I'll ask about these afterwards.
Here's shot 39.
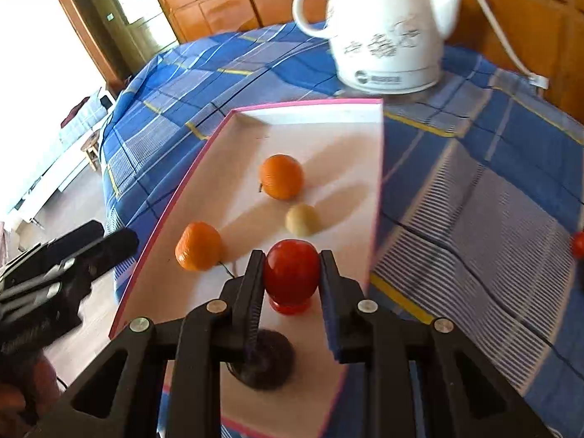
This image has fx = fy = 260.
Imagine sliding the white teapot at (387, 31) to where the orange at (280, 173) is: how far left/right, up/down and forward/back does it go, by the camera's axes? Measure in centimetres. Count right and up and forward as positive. -10.9, -15.2, -0.7
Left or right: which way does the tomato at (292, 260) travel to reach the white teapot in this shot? right
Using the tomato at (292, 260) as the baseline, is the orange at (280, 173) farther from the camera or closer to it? farther
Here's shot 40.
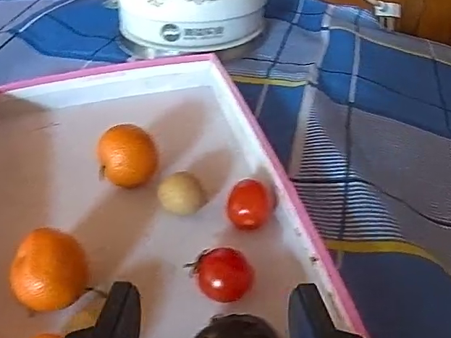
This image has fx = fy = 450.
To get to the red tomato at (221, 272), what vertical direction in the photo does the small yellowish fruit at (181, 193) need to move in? down
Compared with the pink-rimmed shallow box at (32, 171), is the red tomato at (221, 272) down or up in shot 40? down
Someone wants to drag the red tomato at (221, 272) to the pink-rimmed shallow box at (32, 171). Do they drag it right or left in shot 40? left
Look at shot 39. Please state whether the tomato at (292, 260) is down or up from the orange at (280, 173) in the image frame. down
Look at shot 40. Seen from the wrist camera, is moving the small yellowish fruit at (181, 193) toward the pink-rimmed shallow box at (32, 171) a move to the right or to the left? left
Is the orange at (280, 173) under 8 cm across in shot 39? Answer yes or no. yes
